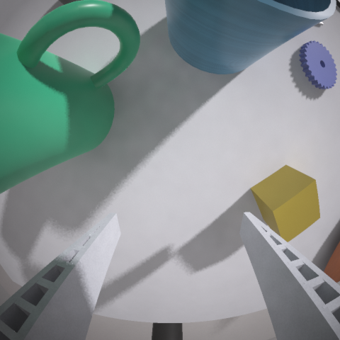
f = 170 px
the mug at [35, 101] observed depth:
3.9 cm.
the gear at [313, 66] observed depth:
8.5 cm.
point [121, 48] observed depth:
6.4 cm.
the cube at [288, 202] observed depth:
8.7 cm.
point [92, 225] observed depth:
14.4 cm.
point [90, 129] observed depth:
8.6 cm.
